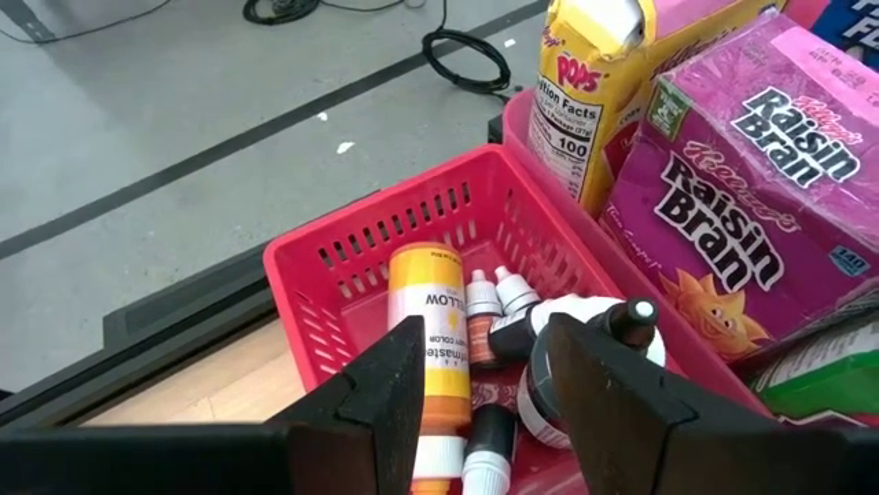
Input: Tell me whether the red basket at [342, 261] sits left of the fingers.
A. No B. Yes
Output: B
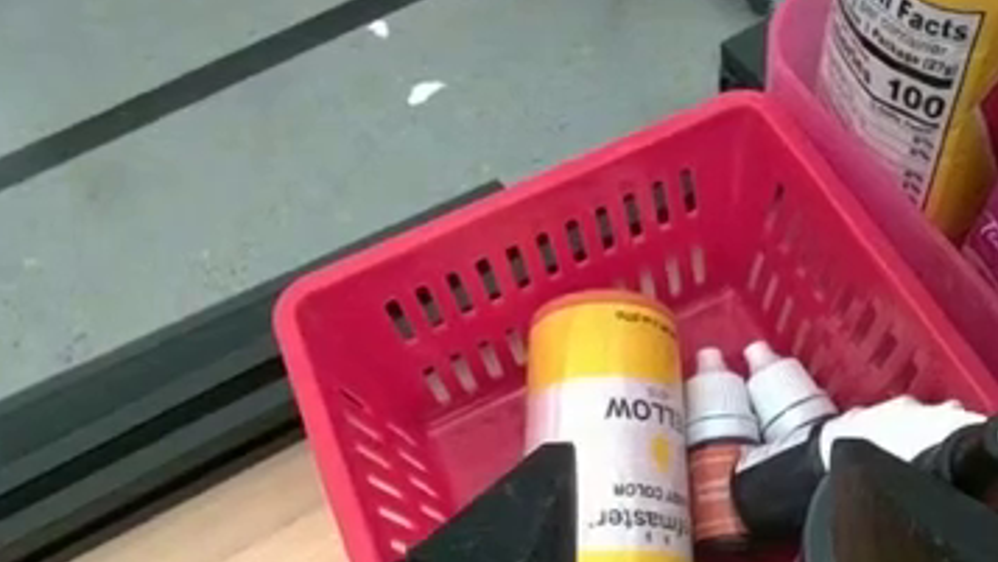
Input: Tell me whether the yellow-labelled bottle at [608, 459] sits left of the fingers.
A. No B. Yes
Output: B
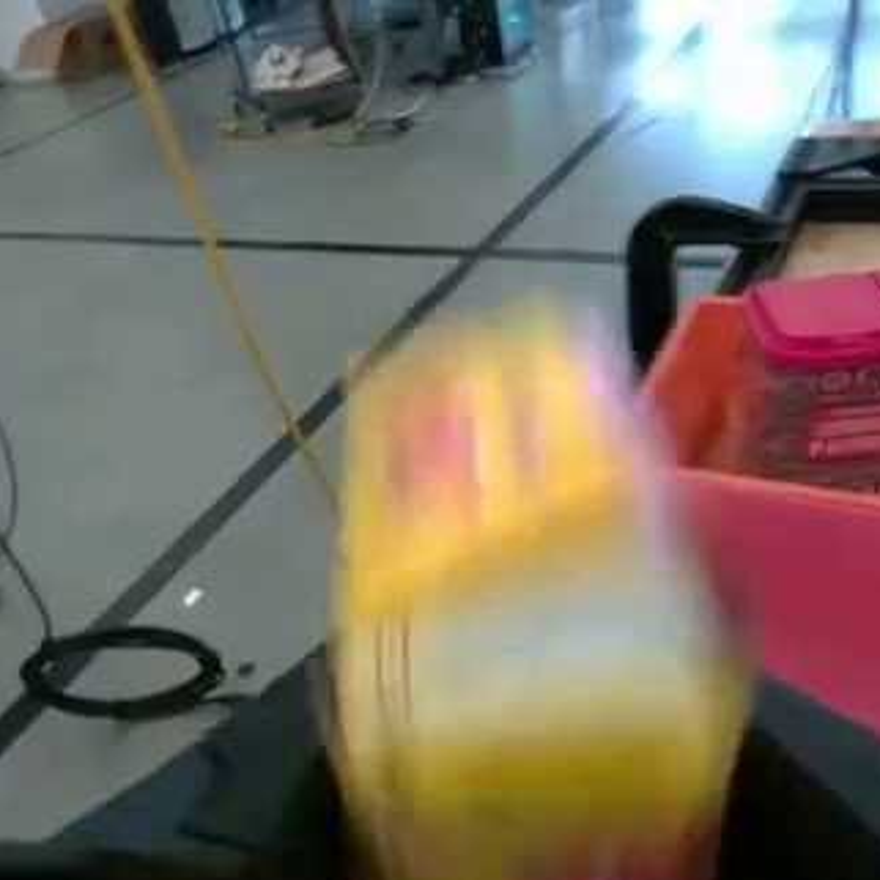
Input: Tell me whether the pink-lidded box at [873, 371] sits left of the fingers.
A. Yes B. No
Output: B
